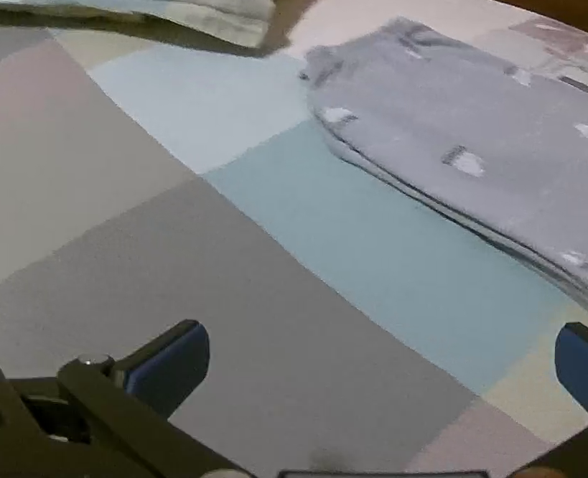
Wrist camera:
What depth does the camera see the point at (58, 193) at (meters)? Digits only.
Answer:
0.363
Tell me the distance from the viewpoint to the point at (187, 468). Report lengths in meters. Digits only.
Answer:
0.069
The point at (69, 1) is how far from the camera (meters)? Digits only.
Answer:
0.556
